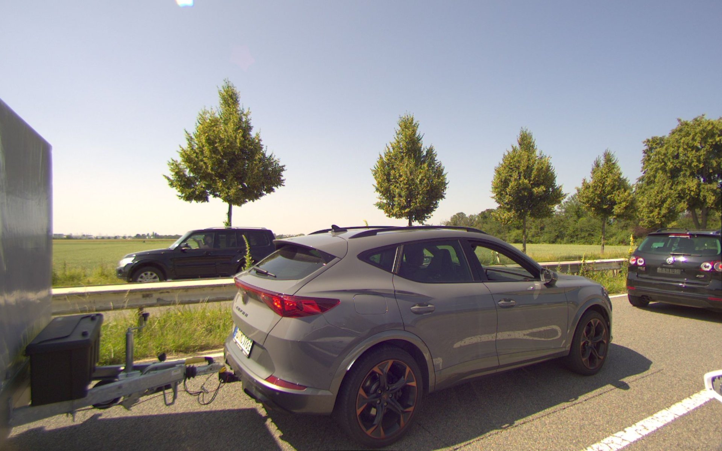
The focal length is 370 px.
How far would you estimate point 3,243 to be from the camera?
2019 millimetres

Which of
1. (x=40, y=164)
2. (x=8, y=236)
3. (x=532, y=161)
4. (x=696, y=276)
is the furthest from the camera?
(x=532, y=161)

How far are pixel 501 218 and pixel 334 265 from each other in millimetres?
30605

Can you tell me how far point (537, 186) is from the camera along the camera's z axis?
98.3ft

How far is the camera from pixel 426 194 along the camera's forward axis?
25.1 m

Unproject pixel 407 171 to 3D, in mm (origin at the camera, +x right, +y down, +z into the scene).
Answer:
(2741, -3434, 23389)

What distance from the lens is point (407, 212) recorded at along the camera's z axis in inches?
995

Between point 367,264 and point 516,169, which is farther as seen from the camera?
point 516,169

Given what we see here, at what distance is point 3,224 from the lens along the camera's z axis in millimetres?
2001

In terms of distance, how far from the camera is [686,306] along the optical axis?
737 cm

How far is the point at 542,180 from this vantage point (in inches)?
1206

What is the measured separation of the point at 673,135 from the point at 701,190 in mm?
8492

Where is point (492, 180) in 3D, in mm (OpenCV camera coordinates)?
(11405, -4056, 32914)

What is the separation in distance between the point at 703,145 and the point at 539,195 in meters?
31.2

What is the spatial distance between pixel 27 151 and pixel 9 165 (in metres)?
0.47

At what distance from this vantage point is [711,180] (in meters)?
48.4

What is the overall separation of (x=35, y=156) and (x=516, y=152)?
33.2 metres

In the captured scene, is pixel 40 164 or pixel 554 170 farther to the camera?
pixel 554 170

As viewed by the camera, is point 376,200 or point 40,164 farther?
point 376,200

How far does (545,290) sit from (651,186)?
5253cm

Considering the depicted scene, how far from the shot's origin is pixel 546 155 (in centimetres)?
3020

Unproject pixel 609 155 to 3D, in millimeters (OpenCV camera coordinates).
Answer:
(25002, -7129, 37680)

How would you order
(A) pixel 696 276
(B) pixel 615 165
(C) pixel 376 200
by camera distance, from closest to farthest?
(A) pixel 696 276, (C) pixel 376 200, (B) pixel 615 165
